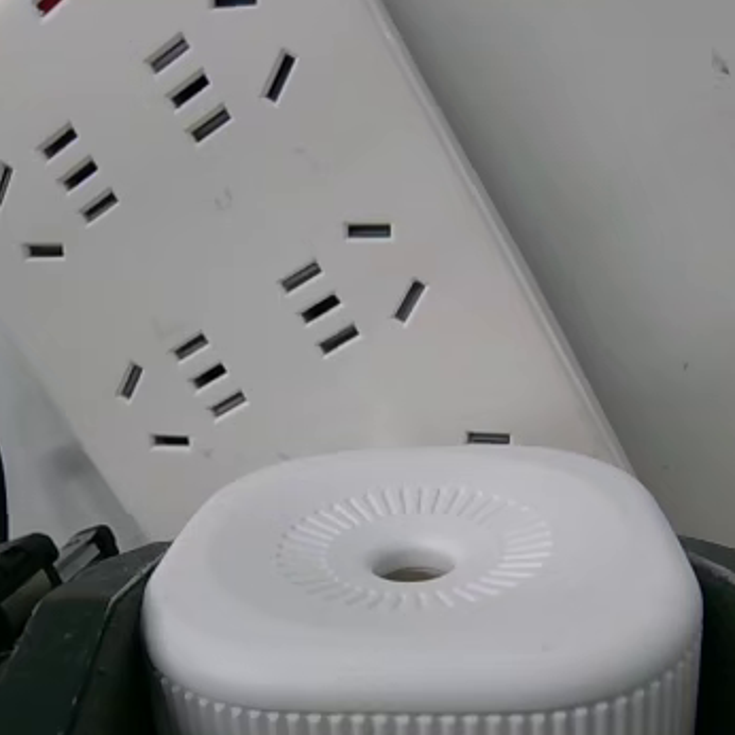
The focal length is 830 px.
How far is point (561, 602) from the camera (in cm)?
7.3
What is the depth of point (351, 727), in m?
0.07
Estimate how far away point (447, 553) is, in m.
0.09
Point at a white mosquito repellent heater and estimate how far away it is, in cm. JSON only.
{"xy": [425, 651], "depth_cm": 6.8}
